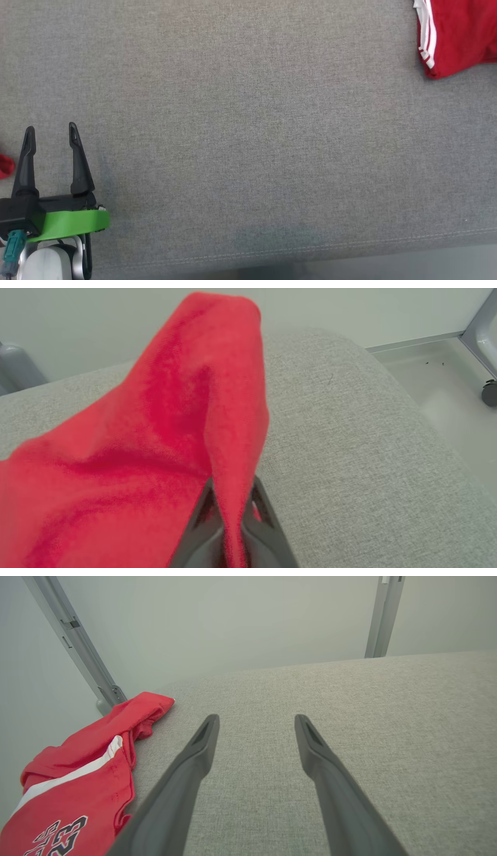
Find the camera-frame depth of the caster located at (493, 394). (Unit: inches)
about 27.9 inches

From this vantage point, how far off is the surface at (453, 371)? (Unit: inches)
about 29.9 inches

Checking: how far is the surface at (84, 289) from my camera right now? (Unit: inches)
about 18.4 inches

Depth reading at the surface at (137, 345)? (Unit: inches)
about 22.5 inches

